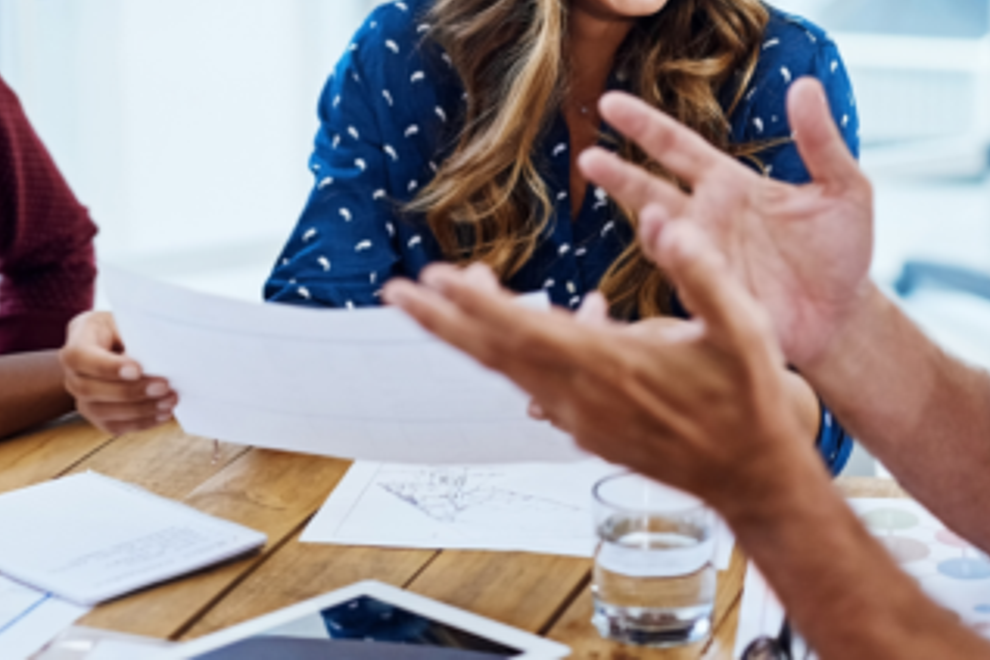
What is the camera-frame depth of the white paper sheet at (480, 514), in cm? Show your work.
Edge pixels: (314, 514), (594, 512)
Physical size across the line of sight ≈ 21.8 cm
Size in the image = √((594 - 314)² + (514 - 512)²) = 280 px
Focal length ≈ 1710 px
Depth = focal length × physical size / size in the image = 1710 × 21.8 / 280 = 133.1 cm
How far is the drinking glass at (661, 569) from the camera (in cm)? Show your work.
Edge pixels: (638, 475), (638, 645)
Physical size across the line of sight ≈ 11.1 cm
Size in the image = 645 - 475 = 170 px
Depth = focal length × physical size / size in the image = 1710 × 11.1 / 170 = 111.7 cm
